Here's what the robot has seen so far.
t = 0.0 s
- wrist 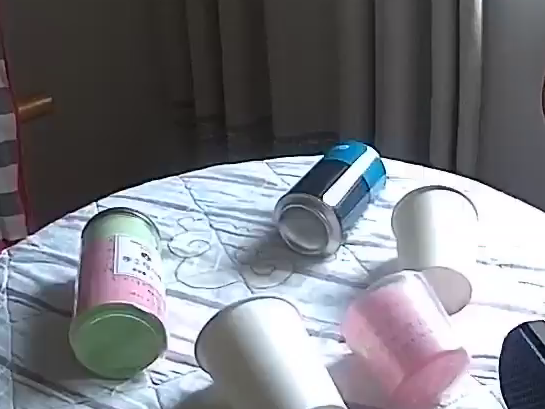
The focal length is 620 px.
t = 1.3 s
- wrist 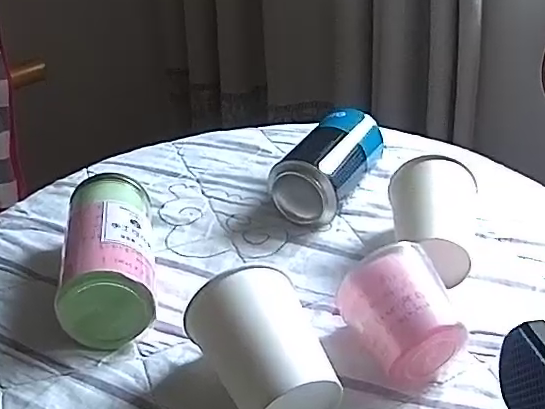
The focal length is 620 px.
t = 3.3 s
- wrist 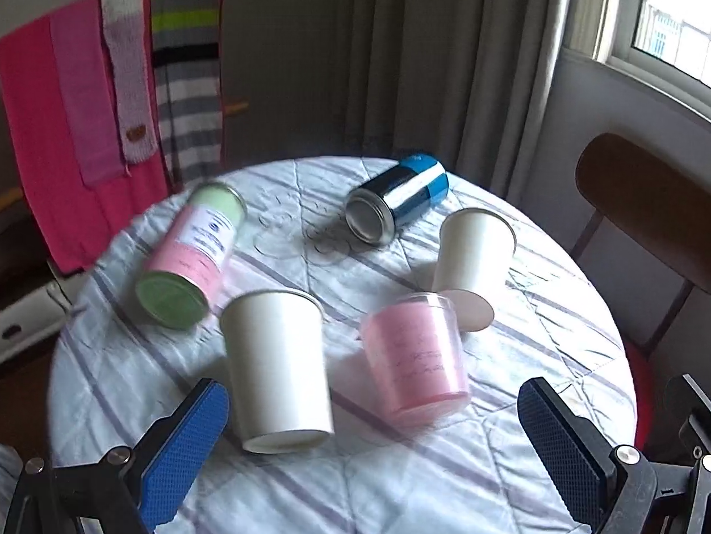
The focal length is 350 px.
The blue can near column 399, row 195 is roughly 2.3 inches across.
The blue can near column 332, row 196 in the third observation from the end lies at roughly 19.7 inches from the camera.
